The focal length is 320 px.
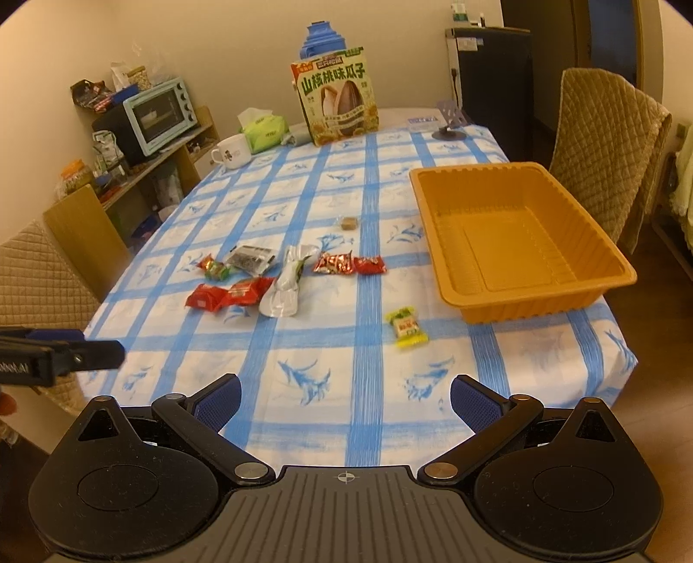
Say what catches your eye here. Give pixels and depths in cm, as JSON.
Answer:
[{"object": "orange tray", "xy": [575, 243], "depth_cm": 32.5}, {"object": "counter", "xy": [360, 208], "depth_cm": 52.0}, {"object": "yellow-green candy", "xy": [406, 327], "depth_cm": 31.9}]

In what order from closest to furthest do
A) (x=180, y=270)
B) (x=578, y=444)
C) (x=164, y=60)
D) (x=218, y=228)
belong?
(x=578, y=444)
(x=180, y=270)
(x=218, y=228)
(x=164, y=60)

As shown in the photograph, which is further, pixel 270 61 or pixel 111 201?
pixel 270 61

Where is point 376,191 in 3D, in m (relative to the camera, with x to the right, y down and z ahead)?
(0.055, -0.193, 0.554)

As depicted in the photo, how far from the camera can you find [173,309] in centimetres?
43.5

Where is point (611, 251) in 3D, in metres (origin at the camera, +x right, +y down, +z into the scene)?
(0.286, -0.051, 0.258)

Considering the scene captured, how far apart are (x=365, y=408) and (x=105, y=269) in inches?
47.73

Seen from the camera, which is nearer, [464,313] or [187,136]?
[464,313]

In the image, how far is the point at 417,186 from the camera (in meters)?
0.41

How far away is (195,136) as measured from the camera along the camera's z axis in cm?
133.0

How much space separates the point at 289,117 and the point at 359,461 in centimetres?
159.9

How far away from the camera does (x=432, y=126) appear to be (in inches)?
30.13

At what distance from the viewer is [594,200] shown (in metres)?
0.71

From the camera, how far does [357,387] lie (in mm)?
295

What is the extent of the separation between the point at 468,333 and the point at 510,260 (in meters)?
0.13

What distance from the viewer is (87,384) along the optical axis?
360 mm

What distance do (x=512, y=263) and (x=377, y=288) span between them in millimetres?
174

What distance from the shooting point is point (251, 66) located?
1225 millimetres
